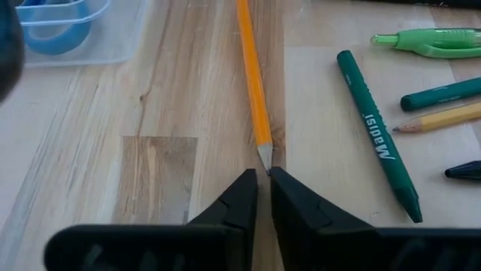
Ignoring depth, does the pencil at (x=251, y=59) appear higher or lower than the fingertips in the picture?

higher

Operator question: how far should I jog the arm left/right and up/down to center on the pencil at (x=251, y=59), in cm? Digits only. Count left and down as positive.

+0.5, -5.0

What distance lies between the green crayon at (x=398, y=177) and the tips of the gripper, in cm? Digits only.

5.6

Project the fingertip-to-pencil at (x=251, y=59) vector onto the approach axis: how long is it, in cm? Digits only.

4.3

